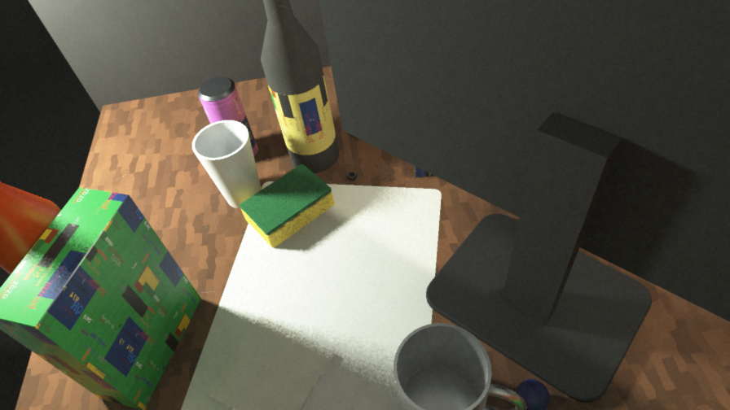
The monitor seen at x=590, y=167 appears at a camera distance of 392 millimeters.
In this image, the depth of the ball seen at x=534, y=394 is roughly 514 millimeters.
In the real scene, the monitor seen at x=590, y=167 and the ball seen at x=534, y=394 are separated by 249 millimeters, point to point.
